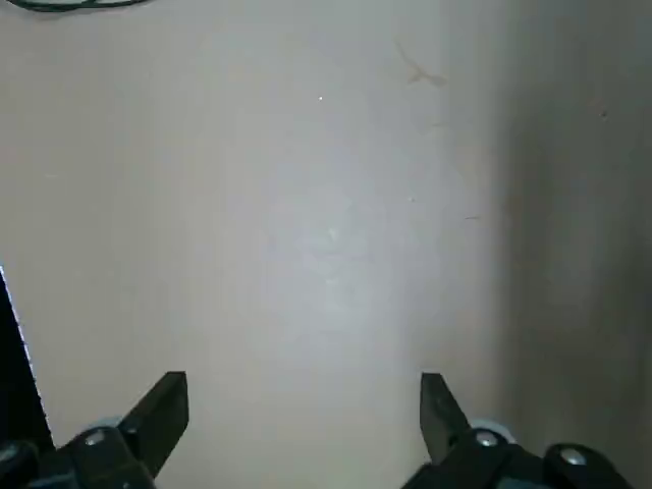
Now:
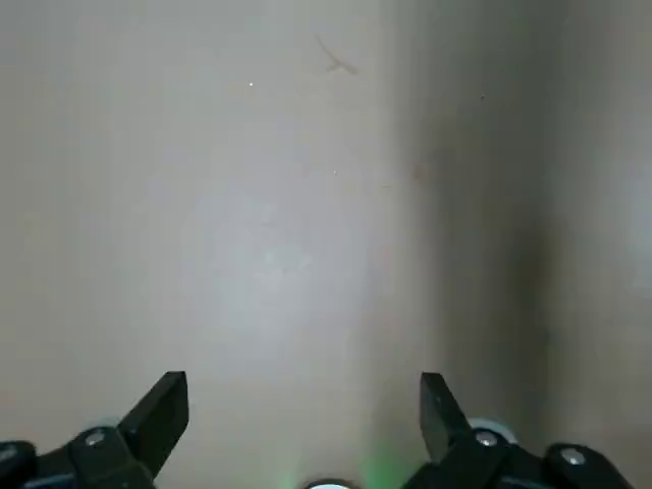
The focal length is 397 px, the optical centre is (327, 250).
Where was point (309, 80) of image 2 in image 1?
[385, 92]
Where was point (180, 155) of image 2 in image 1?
[242, 167]
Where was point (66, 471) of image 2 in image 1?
on the gripper
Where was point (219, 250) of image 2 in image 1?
[275, 268]
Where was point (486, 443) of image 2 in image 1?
on the gripper
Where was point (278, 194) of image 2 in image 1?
[341, 215]
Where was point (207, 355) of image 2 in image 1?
[256, 371]
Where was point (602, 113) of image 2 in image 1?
out of view
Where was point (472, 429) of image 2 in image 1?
on the gripper
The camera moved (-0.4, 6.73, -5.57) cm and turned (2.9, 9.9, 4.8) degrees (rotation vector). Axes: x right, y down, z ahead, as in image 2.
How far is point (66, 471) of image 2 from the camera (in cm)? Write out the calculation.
Same point in image 1: it moves with the camera, so can't triangulate
Depth by eye ≈ 8.9 cm
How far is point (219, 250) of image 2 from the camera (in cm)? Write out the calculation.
Same point in image 1: (275, 268)
Lens distortion: small
With the camera's turn undone = (275, 268) rotated by (-2.9, -9.9, -4.8) degrees = (205, 297)
Parallax in y = 297 - 250 = 47 px
Pixels from centre = 297 - 250 = 47 px
Depth = (focal length * move down - pixels from centre * move ahead) / parallax = (397 * 6.73 - 47 * (-5.57)) / 47 = (2671.81 - (-261.79)) / 47 = 2933.6 / 47 = 62.4 cm
